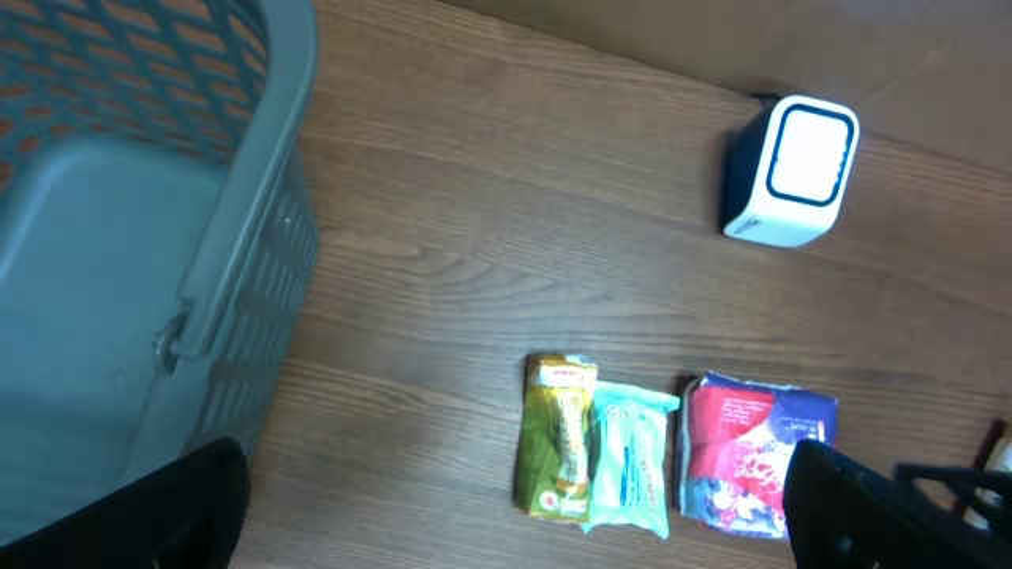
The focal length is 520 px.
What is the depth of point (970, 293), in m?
0.553
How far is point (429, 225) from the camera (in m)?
0.477
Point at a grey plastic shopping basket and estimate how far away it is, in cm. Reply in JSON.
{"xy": [160, 228], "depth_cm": 42.4}
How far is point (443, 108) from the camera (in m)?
0.499
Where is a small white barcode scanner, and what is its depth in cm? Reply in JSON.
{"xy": [792, 152], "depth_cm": 46.3}
